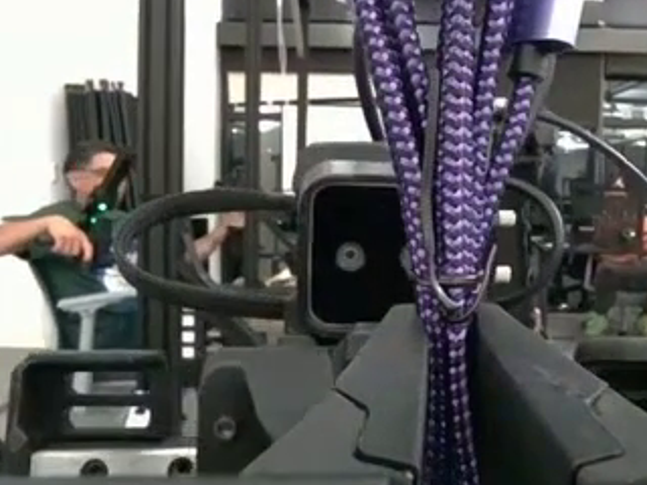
Behind the spot at pixel (340, 247), at a greater camera distance, sits the spot at pixel (108, 37), by 3.83 m.
The estimated depth of the spot at pixel (3, 144) from the camera is 4.11 m.
The Euclidean distance from the spot at pixel (154, 170) to the spot at pixel (441, 43) measures 0.58 m.
